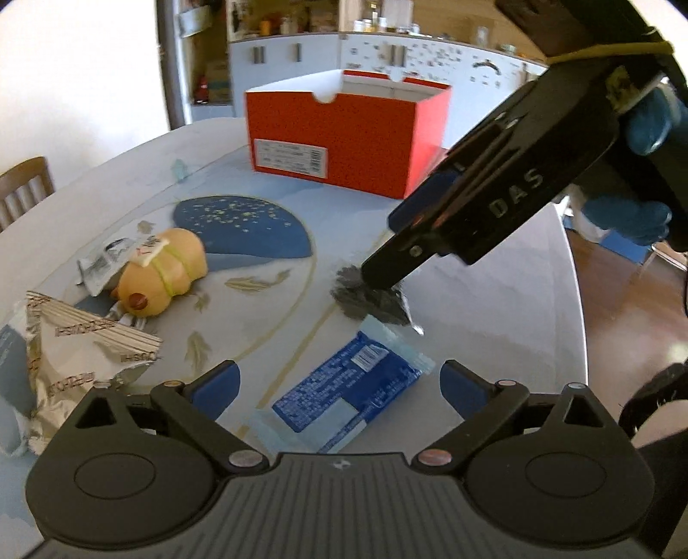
Query: Along the viewing direction, how far away is pixel x=290, y=13?
Result: From the viewpoint of this photo, pixel x=290, y=13 is 1788 millimeters away.
Query: Determine whether pixel x=425, y=128 is positioned at a distance of less than 700 millimeters from the camera. Return a boolean.
Result: true
Query: Which is farther away in this picture, the red box at x=344, y=142 or the table at x=494, y=301?
Result: In this photo, of the red box at x=344, y=142 and the table at x=494, y=301, the more distant one is the red box.
Query: depth of pixel x=204, y=70 relative to pixel x=305, y=237, how much more
Result: The offset in depth of pixel x=204, y=70 relative to pixel x=305, y=237 is 1925 millimeters.
